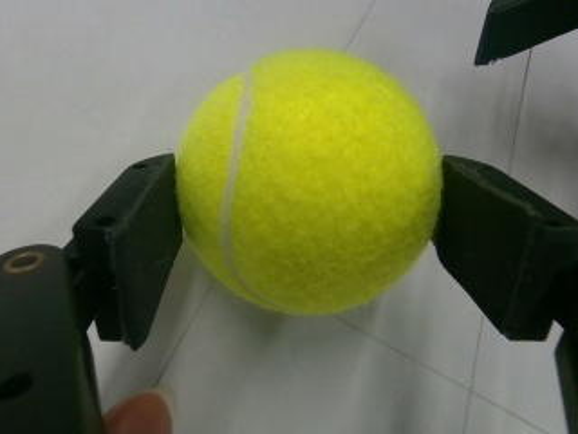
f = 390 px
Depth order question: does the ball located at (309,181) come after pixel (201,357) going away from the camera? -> no
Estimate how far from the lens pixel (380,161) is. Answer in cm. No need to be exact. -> I'd say 8 cm.
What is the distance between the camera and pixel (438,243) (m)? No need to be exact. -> The camera is 0.11 m from pixel (438,243).
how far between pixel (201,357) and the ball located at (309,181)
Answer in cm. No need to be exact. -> Estimated: 6 cm.
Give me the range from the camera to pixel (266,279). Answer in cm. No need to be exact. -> I'd say 9 cm.
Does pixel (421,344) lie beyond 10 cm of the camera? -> yes
